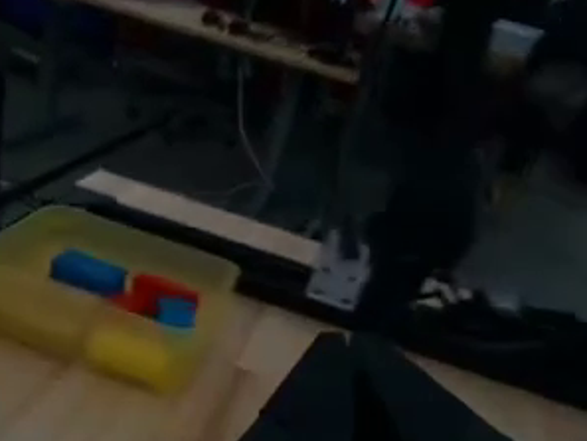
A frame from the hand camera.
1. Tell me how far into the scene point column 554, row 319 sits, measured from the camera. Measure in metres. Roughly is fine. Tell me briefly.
Looks like 0.7 m.
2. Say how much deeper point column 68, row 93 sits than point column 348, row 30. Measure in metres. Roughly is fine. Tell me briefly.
About 1.1 m further away.
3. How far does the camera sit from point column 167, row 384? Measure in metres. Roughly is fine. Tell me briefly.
About 0.5 m.
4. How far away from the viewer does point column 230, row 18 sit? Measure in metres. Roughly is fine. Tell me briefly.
Approximately 2.9 m.
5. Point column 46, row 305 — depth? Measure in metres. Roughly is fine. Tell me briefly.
Point column 46, row 305 sits about 0.5 m away.
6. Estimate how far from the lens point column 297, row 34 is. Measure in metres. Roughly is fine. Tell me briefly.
Looks like 2.9 m.
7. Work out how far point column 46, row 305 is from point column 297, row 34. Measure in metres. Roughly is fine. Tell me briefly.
Around 2.6 m.
